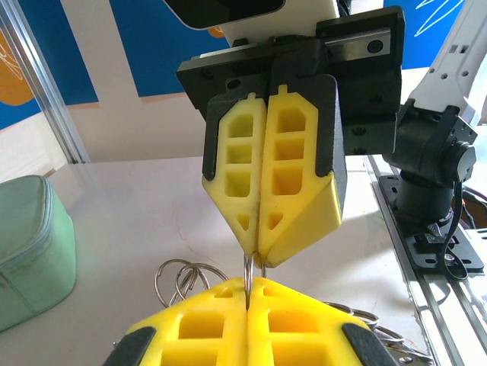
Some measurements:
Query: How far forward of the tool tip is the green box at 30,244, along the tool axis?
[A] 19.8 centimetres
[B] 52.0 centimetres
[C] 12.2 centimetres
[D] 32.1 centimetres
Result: [A] 19.8 centimetres
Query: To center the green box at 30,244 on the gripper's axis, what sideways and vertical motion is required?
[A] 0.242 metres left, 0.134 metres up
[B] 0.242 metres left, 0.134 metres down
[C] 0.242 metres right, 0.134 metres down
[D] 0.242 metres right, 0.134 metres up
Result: [B] 0.242 metres left, 0.134 metres down
